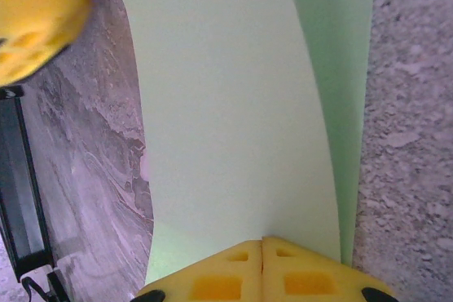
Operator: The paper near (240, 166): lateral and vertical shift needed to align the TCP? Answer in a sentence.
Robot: Adjust 0.7 cm to the left and 2.3 cm up.
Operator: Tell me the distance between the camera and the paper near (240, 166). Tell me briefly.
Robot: Looks like 9.4 cm.
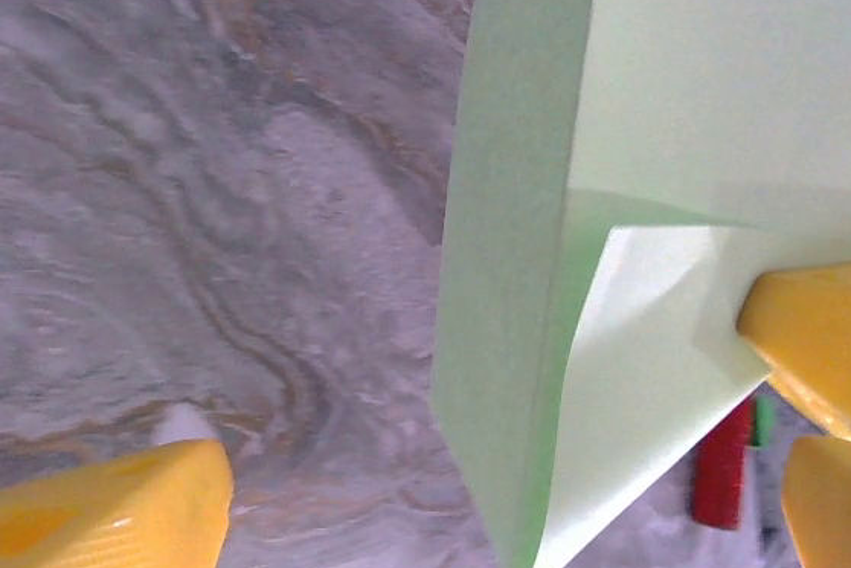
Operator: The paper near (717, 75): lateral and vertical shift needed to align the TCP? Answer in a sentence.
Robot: Adjust 4.0 cm to the right and 5.2 cm up.
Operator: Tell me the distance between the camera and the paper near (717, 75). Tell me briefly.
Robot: Looks like 11.3 cm.
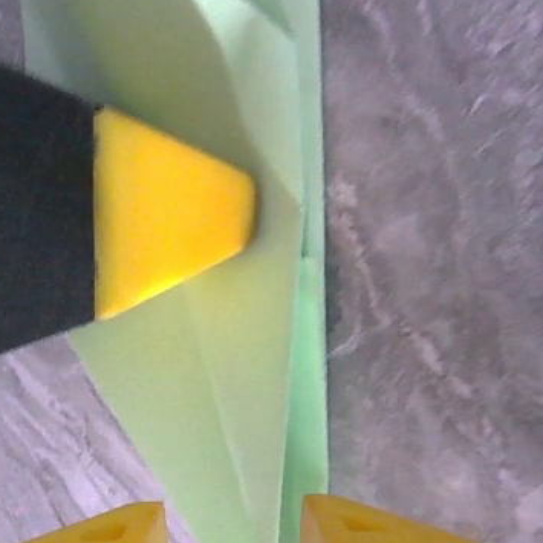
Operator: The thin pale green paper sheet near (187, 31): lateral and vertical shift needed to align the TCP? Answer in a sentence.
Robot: Adjust 1.0 cm to the left and 7.0 cm up.
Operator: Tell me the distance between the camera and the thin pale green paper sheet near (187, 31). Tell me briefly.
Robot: Looks like 13.1 cm.
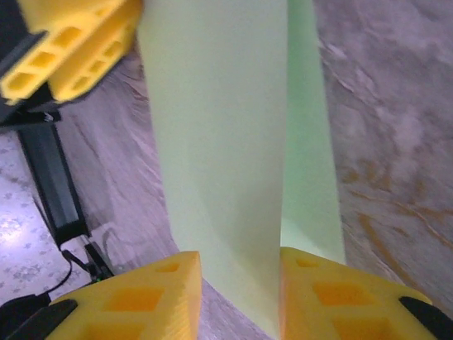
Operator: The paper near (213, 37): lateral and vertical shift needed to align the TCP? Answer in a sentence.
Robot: Adjust 0.8 cm to the left and 5.7 cm up.
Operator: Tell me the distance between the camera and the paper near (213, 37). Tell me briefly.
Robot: Looks like 10.9 cm.
